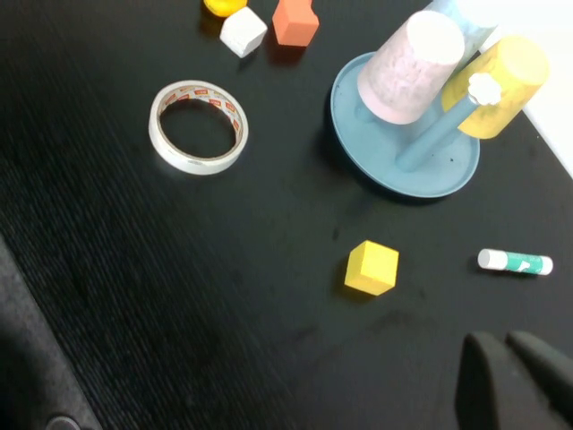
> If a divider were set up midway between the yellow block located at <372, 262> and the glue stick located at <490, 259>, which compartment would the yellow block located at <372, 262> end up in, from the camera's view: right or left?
left
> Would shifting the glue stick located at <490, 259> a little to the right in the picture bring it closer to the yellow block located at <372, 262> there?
no
